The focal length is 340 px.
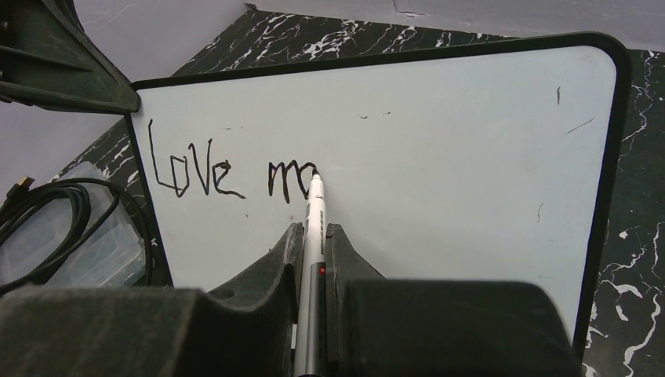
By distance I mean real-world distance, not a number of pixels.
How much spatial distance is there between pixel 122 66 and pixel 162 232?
48.1 centimetres

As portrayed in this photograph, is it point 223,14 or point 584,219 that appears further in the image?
point 223,14

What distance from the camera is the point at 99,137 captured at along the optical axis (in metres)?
0.581

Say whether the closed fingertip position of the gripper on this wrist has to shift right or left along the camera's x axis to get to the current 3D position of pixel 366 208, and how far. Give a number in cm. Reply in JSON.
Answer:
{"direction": "right", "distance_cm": 2.8}

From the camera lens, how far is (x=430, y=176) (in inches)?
7.31

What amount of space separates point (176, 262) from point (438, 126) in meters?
0.225

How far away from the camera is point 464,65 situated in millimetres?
164

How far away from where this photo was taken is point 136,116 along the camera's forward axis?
0.245 m

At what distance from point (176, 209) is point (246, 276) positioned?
195 millimetres

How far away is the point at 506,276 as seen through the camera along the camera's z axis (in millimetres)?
189

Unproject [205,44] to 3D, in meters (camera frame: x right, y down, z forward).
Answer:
(-0.261, -0.301, 0.689)

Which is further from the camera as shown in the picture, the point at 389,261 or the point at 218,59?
the point at 218,59

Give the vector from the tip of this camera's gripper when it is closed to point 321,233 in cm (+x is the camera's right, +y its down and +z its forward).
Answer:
(0.3, 0.0, -0.3)

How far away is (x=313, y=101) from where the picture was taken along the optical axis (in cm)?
19.6

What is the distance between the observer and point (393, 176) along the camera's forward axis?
0.193 meters

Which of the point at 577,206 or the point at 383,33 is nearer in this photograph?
the point at 577,206

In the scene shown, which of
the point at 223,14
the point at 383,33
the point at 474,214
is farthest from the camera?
the point at 223,14

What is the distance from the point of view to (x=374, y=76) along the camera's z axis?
0.180 meters

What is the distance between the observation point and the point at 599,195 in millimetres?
162

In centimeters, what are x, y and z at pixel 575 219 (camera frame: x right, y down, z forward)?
(12.2, 1.4, 16.9)

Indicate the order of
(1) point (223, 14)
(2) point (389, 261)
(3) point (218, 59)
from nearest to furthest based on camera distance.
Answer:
(2) point (389, 261) < (3) point (218, 59) < (1) point (223, 14)

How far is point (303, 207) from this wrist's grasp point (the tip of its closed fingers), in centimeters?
7.1

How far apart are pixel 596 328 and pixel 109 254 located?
0.437m

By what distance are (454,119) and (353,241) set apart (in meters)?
0.093

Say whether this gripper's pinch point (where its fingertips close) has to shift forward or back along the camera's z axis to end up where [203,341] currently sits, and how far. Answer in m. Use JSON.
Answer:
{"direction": "back", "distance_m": 0.116}

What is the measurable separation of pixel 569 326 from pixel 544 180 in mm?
87

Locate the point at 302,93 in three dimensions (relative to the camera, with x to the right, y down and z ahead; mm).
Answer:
(-18, -57, 197)
